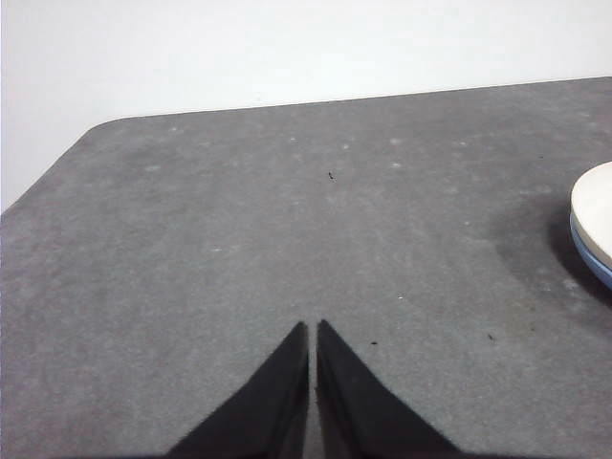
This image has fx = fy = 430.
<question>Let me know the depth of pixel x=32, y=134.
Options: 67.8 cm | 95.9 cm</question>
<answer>67.8 cm</answer>
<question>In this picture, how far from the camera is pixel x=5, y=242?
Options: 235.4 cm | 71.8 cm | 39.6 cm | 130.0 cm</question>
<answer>39.6 cm</answer>
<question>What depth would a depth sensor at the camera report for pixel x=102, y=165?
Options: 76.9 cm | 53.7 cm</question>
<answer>53.7 cm</answer>
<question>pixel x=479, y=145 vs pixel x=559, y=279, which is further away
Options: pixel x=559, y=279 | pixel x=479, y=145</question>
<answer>pixel x=479, y=145</answer>
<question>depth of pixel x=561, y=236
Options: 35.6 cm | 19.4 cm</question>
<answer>35.6 cm</answer>
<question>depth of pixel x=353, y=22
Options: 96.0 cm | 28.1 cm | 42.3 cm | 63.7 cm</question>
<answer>63.7 cm</answer>
